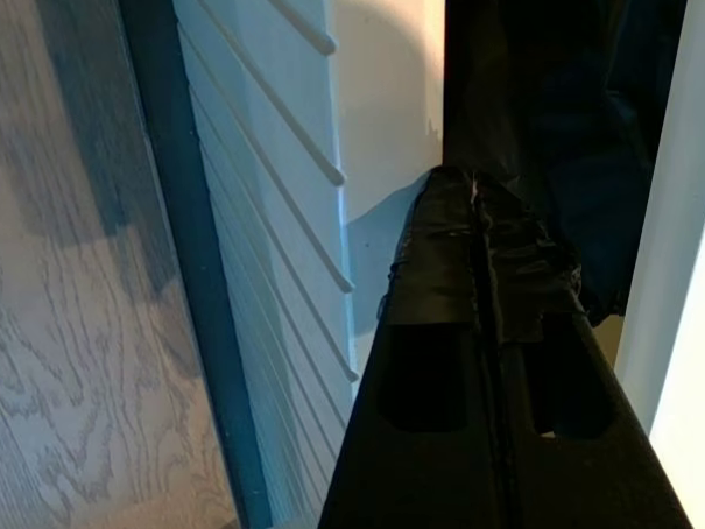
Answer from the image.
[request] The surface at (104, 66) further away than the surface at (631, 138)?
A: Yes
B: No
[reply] A: Yes
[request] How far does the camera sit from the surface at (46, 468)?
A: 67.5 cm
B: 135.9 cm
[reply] A: 67.5 cm
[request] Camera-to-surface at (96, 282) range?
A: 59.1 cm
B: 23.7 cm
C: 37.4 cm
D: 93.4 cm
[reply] A: 59.1 cm
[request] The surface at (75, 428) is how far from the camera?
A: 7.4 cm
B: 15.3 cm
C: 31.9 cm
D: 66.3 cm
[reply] D: 66.3 cm
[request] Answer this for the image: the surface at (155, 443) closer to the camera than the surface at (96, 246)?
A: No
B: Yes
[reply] A: No
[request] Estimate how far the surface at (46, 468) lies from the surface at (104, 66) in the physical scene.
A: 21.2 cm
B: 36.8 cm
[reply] B: 36.8 cm
